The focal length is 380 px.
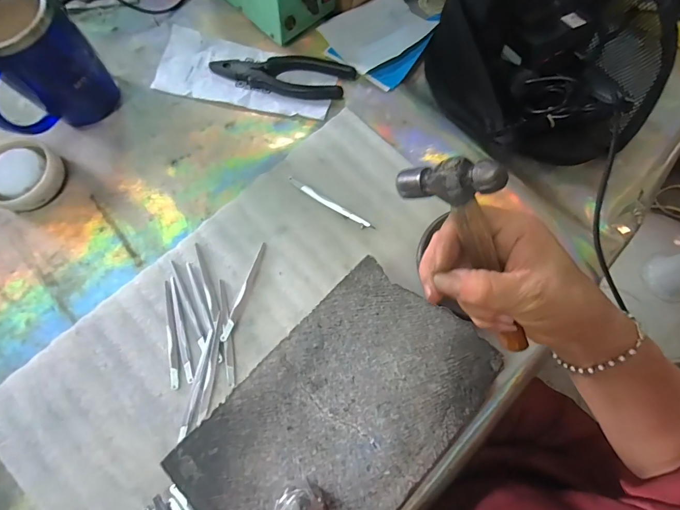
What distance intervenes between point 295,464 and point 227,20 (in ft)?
1.640

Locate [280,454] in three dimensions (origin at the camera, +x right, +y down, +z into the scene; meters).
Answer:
(-0.044, 0.152, 0.293)

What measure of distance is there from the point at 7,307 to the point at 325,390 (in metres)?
0.328

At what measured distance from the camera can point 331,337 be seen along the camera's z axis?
0.316 meters

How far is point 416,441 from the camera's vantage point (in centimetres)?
29.2

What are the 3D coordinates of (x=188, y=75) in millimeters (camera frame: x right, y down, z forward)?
(-177, -213, 466)

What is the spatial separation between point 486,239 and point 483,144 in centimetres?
24.4

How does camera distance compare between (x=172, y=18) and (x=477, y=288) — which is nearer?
(x=477, y=288)

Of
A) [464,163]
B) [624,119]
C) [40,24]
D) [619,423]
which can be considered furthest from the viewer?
[624,119]

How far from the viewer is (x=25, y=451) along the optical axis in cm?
35.3

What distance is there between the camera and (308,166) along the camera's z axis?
0.421 meters

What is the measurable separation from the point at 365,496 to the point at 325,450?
0.143ft

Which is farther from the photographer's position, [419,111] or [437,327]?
[419,111]

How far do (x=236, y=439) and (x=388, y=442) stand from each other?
0.382 feet

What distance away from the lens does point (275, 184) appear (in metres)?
0.418

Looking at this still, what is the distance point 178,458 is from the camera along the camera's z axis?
0.297 metres

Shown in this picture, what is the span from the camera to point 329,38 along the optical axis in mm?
467

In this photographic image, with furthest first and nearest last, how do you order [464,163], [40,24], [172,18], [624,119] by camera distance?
1. [172,18]
2. [624,119]
3. [40,24]
4. [464,163]

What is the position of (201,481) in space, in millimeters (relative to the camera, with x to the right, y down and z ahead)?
(-100, 167, 290)

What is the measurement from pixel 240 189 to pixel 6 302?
247 millimetres

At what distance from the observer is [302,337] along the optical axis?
31.7 centimetres

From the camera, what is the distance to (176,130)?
449 mm

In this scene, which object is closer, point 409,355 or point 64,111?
point 409,355
